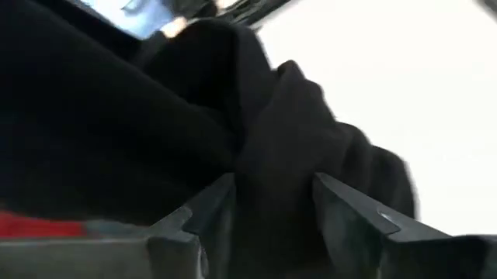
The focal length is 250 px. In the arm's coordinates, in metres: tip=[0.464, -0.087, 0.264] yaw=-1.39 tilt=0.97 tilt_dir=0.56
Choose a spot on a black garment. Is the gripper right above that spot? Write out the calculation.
Black garment: pixel (125, 134)
Going straight down, the gripper lands at: (273, 185)
Error right in the image ≈ -0.041 m
Error up in the image ≈ 0.013 m
Image right, in the arm's axes = (cos(yaw), sin(yaw)) = (cos(-1.39), sin(-1.39)) = (0.180, -0.984)
Image up, in the arm's axes = (-sin(yaw), cos(yaw)) = (0.984, 0.180)
Move = error right × image right + error up × image up = -0.041 × (0.180, -0.984) + 0.013 × (0.984, 0.180) = (0.005, 0.043) m
New position = tip + move = (0.464, -0.087) + (0.005, 0.043) = (0.469, -0.044) m
Distance to move = √(0.005² + 0.043²) = 0.043 m
Lined up (within 0.02 m)? 0.043 ≥ 0.02, so no
